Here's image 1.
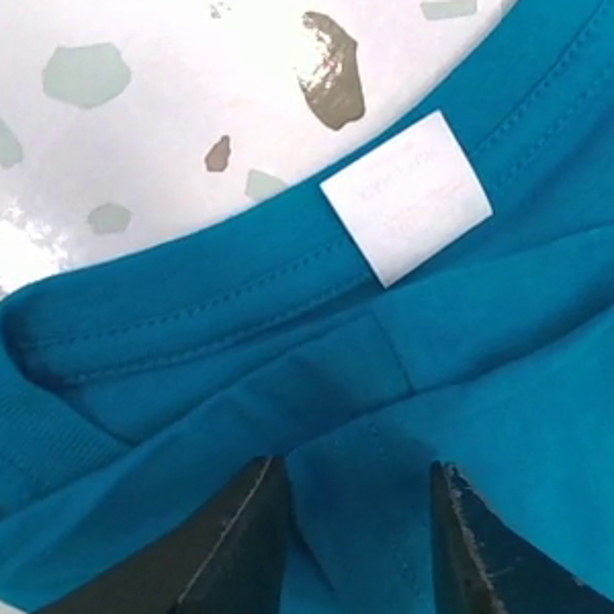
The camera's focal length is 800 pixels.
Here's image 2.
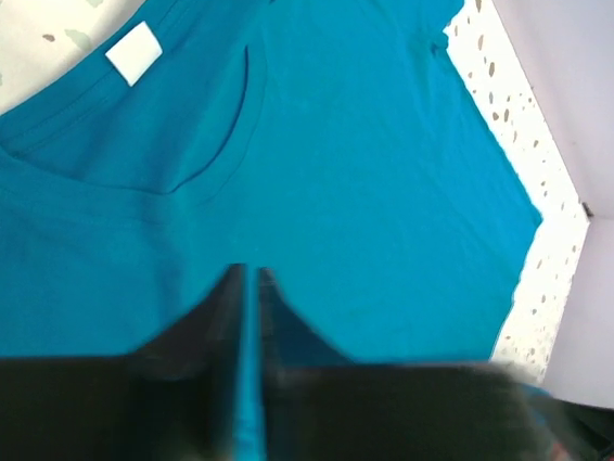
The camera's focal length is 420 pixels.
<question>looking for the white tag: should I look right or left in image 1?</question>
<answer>right</answer>
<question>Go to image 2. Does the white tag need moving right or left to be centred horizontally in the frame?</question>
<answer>right</answer>
